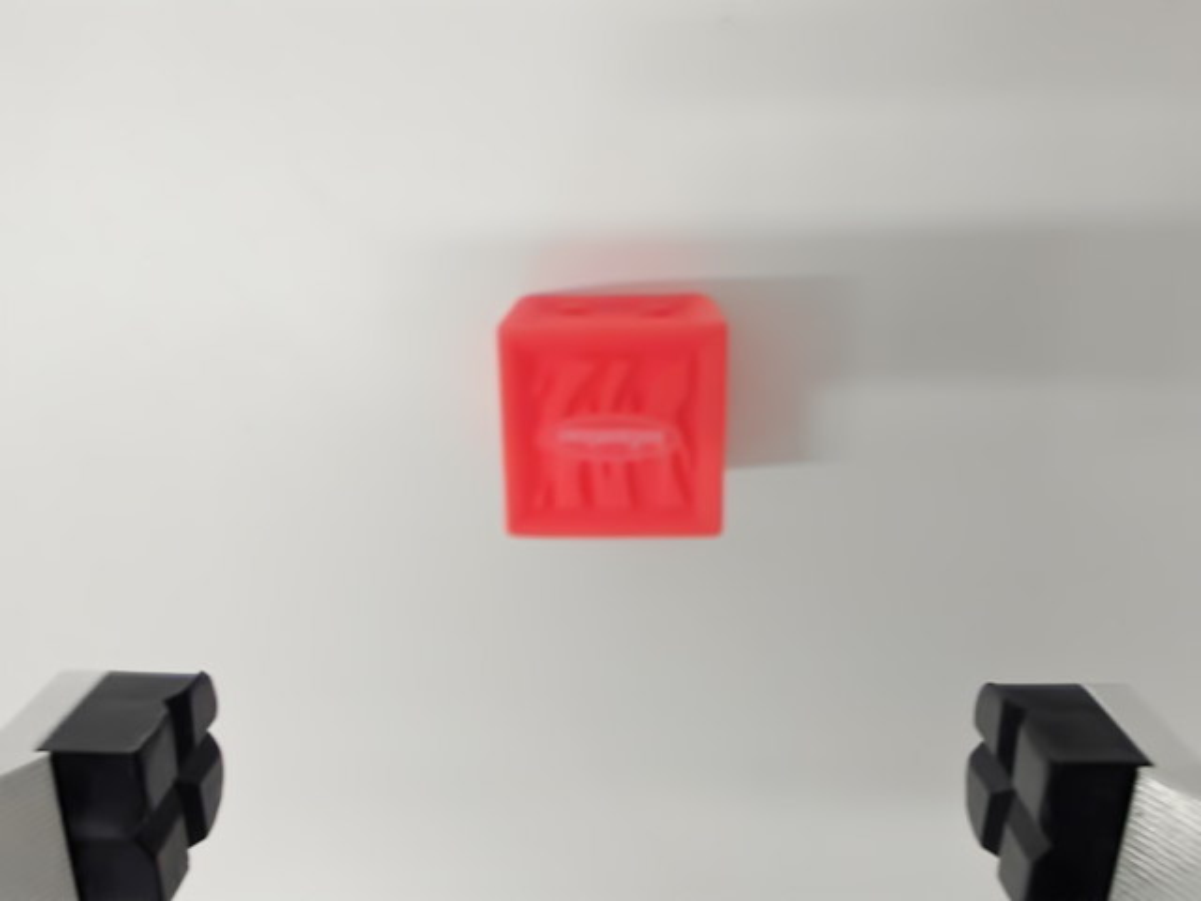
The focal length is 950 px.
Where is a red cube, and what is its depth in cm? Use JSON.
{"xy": [610, 380], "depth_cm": 22.3}
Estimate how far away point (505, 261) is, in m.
0.27
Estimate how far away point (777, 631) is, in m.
0.30
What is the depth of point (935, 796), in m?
0.31
